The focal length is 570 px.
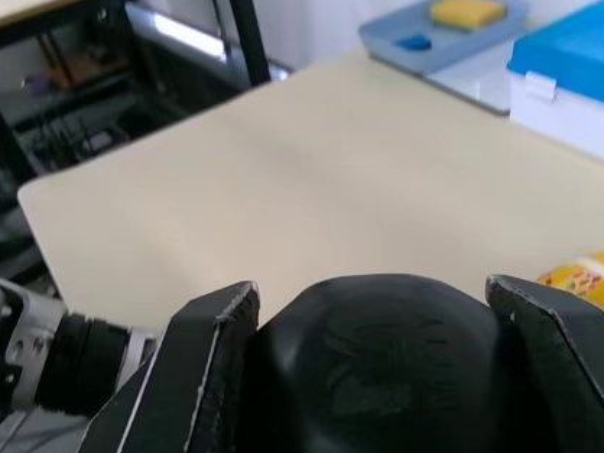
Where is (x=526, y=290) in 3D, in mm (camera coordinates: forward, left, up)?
(85, -34, -10)

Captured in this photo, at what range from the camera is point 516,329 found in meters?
0.08

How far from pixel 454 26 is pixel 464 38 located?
0.265 ft

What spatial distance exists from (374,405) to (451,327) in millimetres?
17

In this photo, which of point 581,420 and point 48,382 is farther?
point 48,382

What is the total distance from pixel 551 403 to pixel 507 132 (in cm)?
62.6

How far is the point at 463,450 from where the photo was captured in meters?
0.07

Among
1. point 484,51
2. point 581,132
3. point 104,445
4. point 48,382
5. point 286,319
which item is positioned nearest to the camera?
point 104,445

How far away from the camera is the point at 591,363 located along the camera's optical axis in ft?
0.21

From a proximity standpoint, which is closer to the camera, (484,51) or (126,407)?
(126,407)

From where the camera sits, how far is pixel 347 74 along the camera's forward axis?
84.3cm

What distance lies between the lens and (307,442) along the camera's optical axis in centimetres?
6.9

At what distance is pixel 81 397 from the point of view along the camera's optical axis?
0.33 m

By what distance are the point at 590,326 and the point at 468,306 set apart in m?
0.02

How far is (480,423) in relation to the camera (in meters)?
0.07

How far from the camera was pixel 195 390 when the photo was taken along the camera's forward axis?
65 millimetres

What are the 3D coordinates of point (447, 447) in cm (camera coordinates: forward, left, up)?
(6.7, -1.8, -2.7)

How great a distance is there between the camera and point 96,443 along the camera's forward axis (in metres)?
0.06

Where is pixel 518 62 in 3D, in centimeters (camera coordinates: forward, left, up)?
(61.6, -23.3, 17.5)

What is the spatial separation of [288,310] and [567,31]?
0.64 meters

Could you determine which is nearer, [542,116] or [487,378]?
[487,378]

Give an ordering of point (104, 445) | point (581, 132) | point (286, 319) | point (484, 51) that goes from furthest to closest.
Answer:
point (484, 51)
point (581, 132)
point (286, 319)
point (104, 445)
